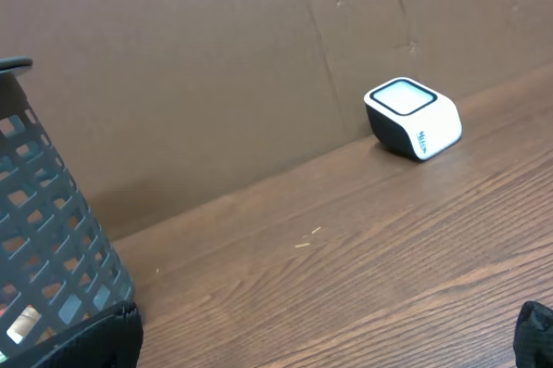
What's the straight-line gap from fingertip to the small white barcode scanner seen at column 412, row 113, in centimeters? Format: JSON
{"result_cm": 43.5}
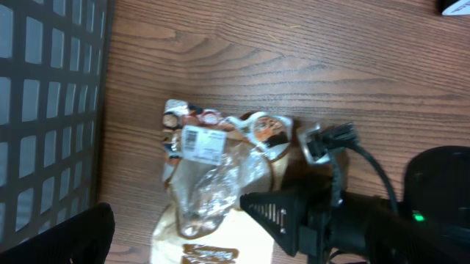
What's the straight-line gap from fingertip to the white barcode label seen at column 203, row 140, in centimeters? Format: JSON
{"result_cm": 18.7}
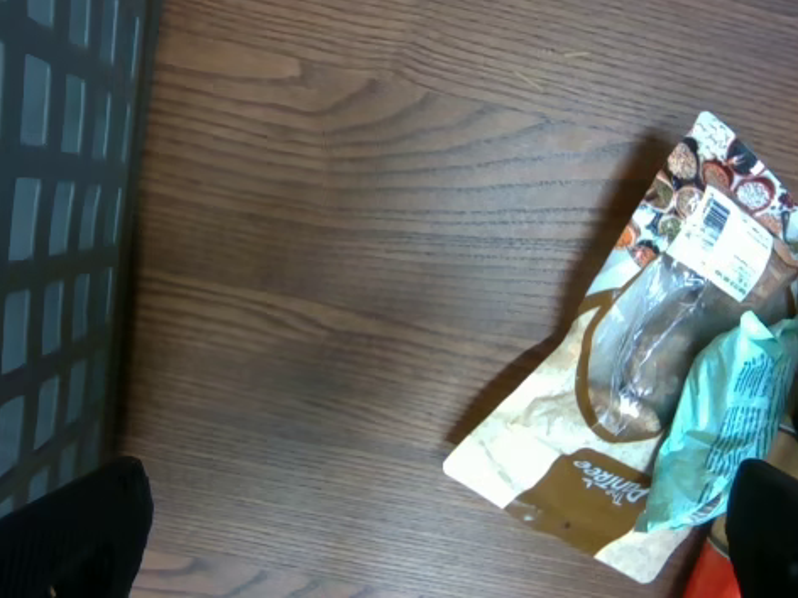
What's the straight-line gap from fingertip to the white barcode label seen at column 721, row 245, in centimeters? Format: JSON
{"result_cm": 24.9}
